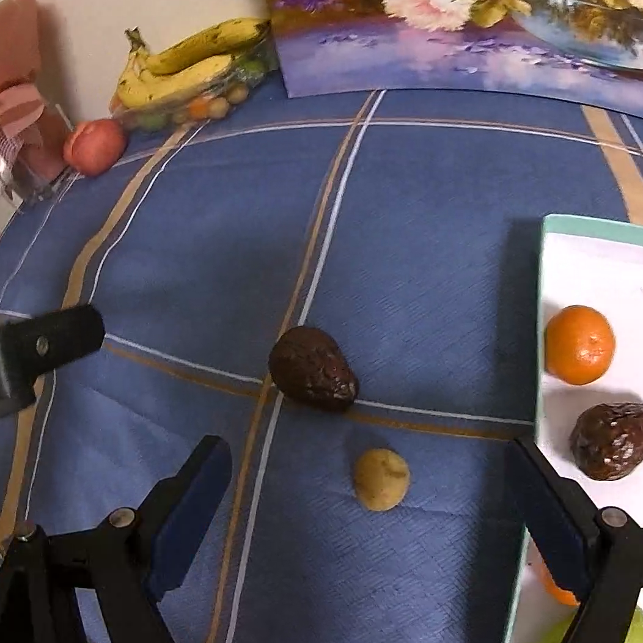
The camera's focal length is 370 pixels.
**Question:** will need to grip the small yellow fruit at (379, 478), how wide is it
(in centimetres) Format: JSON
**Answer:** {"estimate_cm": 2.4}

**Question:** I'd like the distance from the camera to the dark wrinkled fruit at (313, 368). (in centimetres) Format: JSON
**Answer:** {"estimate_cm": 16.4}

